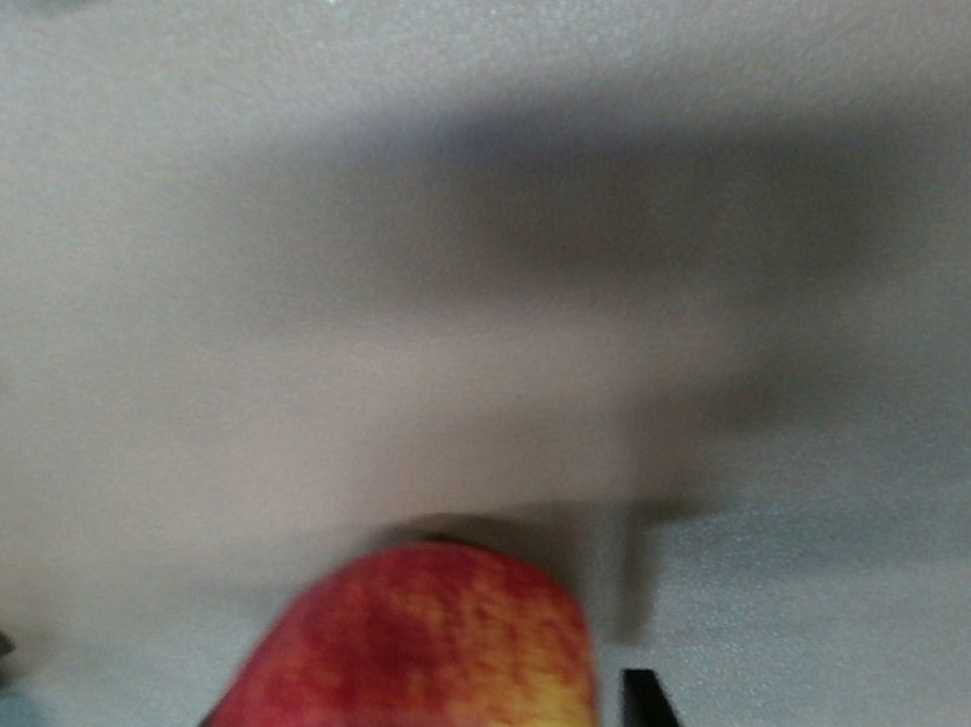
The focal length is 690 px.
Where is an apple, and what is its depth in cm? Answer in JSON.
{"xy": [391, 697], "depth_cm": 9.8}
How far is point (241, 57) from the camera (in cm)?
10.3
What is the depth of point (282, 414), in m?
0.133
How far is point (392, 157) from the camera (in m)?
0.106
